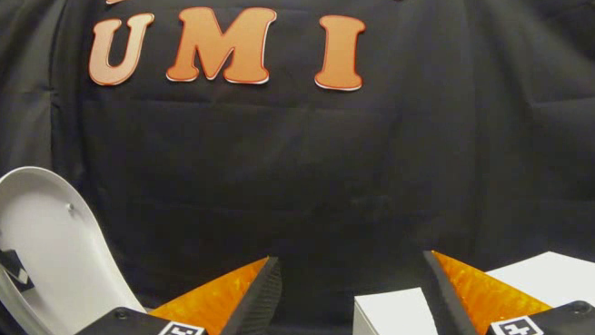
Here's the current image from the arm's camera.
the surface at x=417, y=22 depth estimate:
111cm
measured depth of the surface at x=259, y=75:
112cm
the surface at x=150, y=184 depth from viewpoint:
118cm
the surface at x=450, y=75 z distance from camera:
113cm
